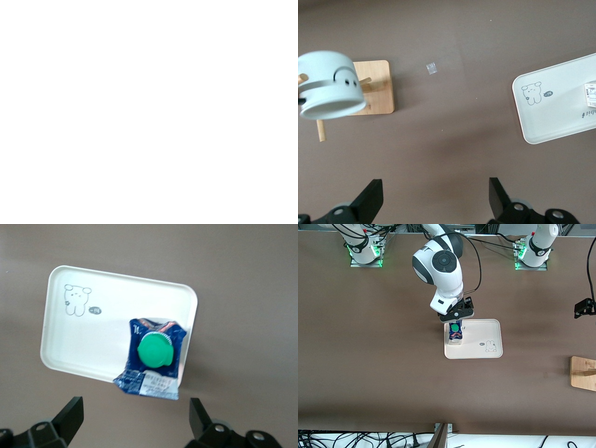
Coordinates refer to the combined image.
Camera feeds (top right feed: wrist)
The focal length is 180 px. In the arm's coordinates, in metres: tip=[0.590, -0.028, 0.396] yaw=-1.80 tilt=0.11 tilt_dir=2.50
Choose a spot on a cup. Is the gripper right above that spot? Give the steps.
Cup: pixel (331, 83)
Where the gripper would land: (450, 109)
Offset right in the picture ≈ -0.167 m
Offset up in the picture ≈ 0.088 m
Picture right, in the arm's axes = (cos(yaw), sin(yaw)) = (cos(-1.80), sin(-1.80)) = (-0.227, -0.974)
Picture up, in the arm's axes = (-sin(yaw), cos(yaw)) = (0.974, -0.227)
Move = offset right * picture right + offset up * picture up = -0.167 * (-0.227, -0.974) + 0.088 * (0.974, -0.227) = (0.124, 0.143) m
New position = tip + move = (0.590, -0.028) + (0.124, 0.143) = (0.714, 0.115) m
Distance to move = sqrt(0.124^2 + 0.143^2) = 0.189 m
Lined up (within 0.02 m)? 0.189 >= 0.02, so no
